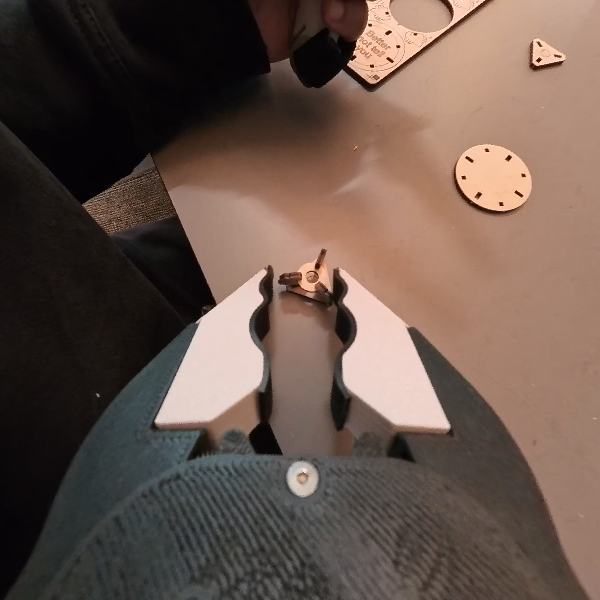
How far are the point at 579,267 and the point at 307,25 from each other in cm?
22.9

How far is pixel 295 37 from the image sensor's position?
16.1cm

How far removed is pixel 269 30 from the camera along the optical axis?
0.164 m

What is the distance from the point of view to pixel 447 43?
0.211 meters

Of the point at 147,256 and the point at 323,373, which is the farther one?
the point at 147,256

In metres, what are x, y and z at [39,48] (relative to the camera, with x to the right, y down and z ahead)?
(-0.143, -0.139, 0.146)

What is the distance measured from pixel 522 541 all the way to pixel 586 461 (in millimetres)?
164

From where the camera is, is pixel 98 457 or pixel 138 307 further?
pixel 138 307

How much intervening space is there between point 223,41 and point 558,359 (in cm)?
27.5

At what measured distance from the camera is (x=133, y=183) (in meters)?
0.979

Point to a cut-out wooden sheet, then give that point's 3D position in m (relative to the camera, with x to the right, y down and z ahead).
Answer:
(423, 24), at (0.103, -0.229, 0.214)

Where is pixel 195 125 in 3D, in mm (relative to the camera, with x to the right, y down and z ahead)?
(-74, -125, 189)

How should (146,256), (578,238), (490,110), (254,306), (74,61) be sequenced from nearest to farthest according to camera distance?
(254,306) → (74,61) → (578,238) → (490,110) → (146,256)

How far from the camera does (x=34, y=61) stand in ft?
0.485

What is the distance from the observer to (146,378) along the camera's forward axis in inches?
2.94

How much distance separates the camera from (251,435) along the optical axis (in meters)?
0.150

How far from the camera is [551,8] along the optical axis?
0.729 feet

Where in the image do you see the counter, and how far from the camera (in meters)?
(434, 285), 0.167 meters

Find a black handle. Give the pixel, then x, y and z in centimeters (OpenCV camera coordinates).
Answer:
(318, 62), at (1.2, -15.0, 16.5)

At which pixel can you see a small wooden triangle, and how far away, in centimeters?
[545,53], 20.7 centimeters

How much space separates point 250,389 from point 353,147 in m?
0.184
